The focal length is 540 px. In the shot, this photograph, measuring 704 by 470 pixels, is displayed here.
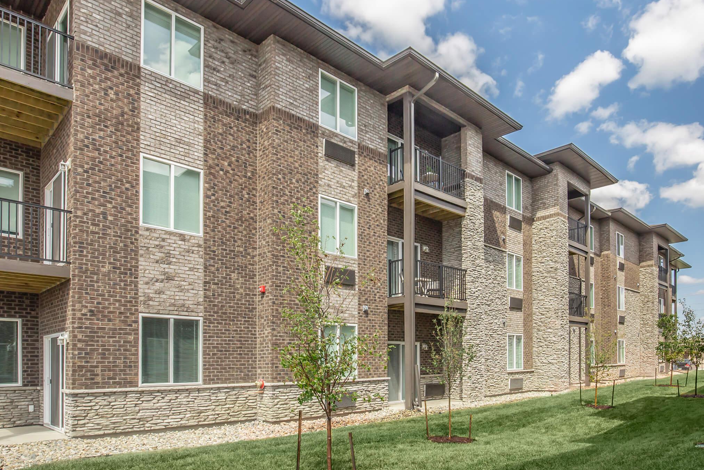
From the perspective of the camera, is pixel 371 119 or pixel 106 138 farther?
pixel 371 119

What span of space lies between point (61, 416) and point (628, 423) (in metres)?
12.4

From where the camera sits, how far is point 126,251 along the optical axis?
10977mm

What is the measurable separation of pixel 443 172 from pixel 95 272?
494 inches

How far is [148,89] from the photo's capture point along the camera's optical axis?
1174cm

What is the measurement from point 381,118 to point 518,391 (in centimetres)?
1267

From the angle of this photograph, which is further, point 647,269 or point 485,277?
point 647,269

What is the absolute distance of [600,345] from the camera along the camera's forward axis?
71.5 feet

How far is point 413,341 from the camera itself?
51.3ft

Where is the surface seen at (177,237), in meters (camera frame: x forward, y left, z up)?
(11.85, 3.91, -0.06)

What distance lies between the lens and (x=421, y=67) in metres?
15.7

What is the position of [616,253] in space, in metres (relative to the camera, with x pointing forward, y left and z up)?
(33.19, -16.07, -1.14)

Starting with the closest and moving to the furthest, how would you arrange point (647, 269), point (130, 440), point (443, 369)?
point (130, 440)
point (443, 369)
point (647, 269)

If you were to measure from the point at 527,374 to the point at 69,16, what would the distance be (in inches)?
820

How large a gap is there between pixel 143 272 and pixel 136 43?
199 inches

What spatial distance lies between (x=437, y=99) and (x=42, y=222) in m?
12.3

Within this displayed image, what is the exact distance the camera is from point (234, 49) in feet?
44.6

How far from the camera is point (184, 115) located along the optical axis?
40.3 ft

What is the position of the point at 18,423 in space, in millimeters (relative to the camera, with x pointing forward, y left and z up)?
(11139, 7037, -3969)

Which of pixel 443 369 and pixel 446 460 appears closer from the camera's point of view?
pixel 446 460

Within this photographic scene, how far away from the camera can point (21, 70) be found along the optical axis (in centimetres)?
992

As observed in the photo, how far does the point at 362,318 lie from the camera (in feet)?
49.6

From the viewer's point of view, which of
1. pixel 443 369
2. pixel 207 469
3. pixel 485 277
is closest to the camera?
pixel 207 469
